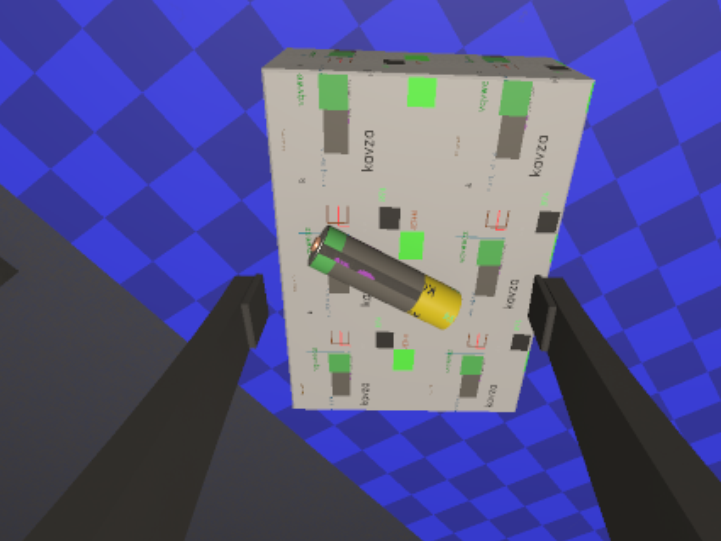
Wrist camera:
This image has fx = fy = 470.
| point <151, 16> depth (from camera) | 0.5 ft. |
| the box at <424, 200> to point <12, 214> dist | 4.8 ft. |
| camera range to the battery at <384, 277> | 0.5 ft. |
| nearest to cam (point <180, 341>|point <621, 21>) | Point <621, 21>. |
| point <82, 414>/the box at <424, 200> closer to camera | The box at <424, 200>. |
| 3D dist point <180, 341> to the battery at <384, 277> | 4.8 ft. |
| depth at point <65, 297> | 4.7 ft. |
| range to point <12, 214> | 4.2 ft. |
